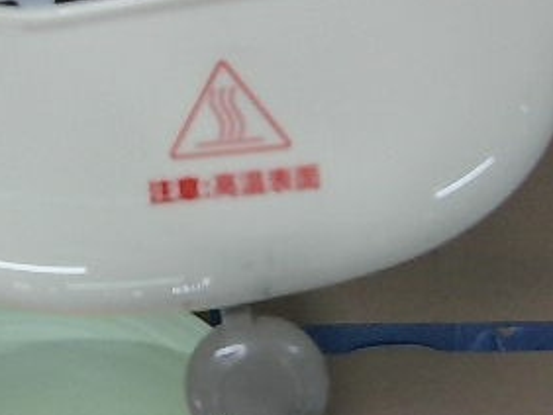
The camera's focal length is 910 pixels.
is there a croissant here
nope

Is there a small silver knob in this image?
yep

